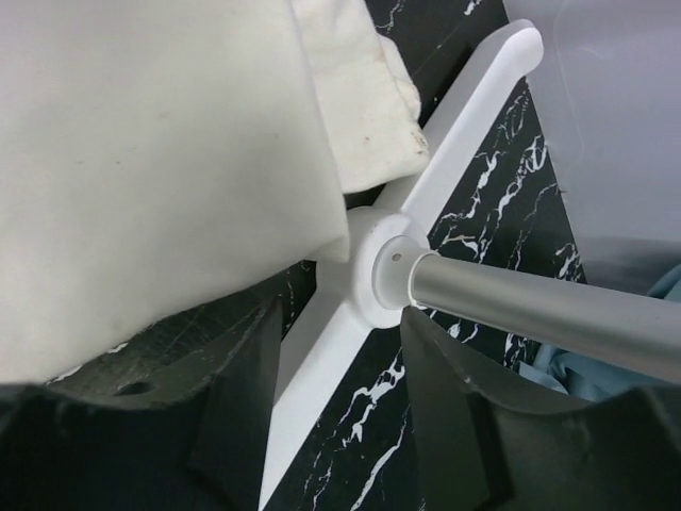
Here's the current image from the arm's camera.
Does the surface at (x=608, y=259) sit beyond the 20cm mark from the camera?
yep
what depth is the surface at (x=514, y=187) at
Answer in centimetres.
32.1cm
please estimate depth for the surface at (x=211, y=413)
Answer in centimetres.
7.0cm
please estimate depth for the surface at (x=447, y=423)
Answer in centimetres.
8.3cm
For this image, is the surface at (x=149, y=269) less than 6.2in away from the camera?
yep
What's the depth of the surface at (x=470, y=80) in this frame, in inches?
9.6in
